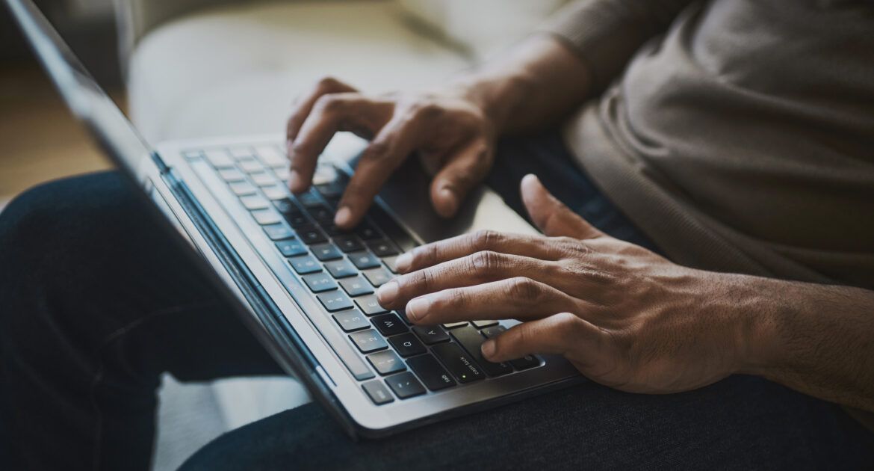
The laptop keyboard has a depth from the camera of 67.6cm.
